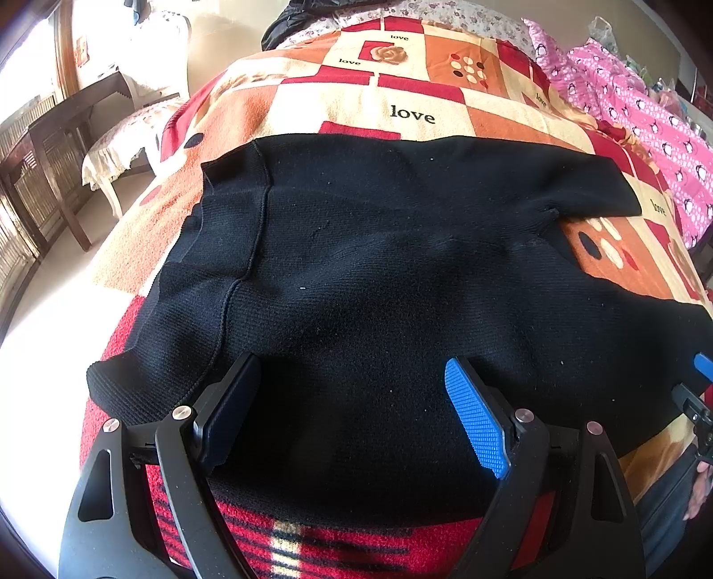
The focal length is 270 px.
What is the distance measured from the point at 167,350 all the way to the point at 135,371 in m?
0.022

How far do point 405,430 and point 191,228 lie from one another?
184 millimetres

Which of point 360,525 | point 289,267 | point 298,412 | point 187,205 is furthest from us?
point 187,205

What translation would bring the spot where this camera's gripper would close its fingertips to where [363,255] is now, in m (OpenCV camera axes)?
(0.006, -0.052, 0.005)

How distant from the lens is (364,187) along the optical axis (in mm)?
183

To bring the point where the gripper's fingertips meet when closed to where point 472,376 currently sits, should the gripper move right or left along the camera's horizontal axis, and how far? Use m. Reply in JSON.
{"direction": "right", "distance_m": 0.044}

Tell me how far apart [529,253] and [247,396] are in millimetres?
177

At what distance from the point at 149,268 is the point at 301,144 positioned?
15.4 cm

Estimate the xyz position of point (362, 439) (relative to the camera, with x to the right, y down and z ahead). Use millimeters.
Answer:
(4, 56, 93)

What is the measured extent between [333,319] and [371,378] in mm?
30

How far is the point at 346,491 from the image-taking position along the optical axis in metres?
0.079

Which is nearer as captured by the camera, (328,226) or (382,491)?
(382,491)

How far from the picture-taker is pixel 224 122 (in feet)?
0.901

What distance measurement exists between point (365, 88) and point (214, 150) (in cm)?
20.7

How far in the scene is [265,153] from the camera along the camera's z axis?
201 millimetres

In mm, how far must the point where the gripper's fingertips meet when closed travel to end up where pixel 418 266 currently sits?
58

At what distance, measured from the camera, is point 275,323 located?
0.380ft

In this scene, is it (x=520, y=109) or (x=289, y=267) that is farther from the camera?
(x=520, y=109)

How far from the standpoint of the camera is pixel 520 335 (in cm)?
11.6

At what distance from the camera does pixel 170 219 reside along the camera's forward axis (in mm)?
188

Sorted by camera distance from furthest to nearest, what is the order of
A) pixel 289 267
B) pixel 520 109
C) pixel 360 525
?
pixel 520 109 > pixel 289 267 > pixel 360 525

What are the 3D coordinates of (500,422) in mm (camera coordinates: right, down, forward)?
(42, 38, 64)

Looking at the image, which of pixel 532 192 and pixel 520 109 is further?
pixel 520 109

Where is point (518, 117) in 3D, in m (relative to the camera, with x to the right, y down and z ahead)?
(0.237, -0.249, 0.280)

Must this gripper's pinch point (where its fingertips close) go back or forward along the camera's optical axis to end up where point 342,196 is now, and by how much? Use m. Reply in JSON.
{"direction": "forward", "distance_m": 0.049}

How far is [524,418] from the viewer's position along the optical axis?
0.208 ft

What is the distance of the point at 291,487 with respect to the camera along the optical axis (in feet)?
0.258
